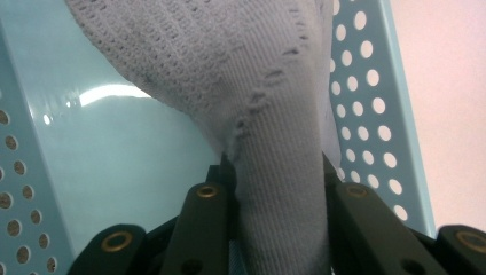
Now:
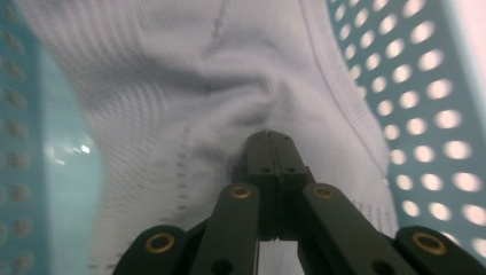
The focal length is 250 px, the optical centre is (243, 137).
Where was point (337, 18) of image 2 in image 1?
out of view
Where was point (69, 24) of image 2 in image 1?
out of view
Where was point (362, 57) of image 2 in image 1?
out of view
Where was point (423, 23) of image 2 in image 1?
out of view
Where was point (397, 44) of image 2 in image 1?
out of view
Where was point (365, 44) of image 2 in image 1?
out of view
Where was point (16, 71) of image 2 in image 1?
out of view
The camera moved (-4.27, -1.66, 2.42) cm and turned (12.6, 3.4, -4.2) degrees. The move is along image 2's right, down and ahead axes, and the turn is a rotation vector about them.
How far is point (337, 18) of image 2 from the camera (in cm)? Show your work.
In image 1: out of view, so can't triangulate
Depth ~ 17.5 cm
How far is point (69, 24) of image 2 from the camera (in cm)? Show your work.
In image 1: out of view, so can't triangulate
Depth ~ 14.5 cm
